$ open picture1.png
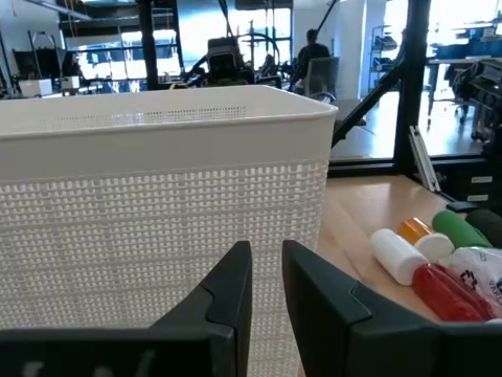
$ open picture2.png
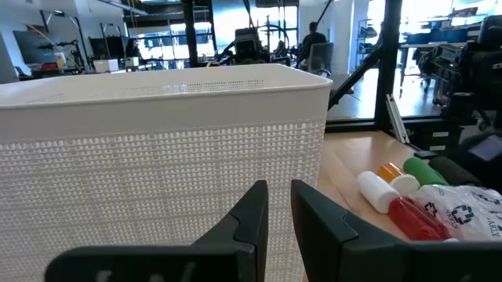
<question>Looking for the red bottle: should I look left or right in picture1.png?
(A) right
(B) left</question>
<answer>A</answer>
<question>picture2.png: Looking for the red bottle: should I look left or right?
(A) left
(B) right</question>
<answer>B</answer>
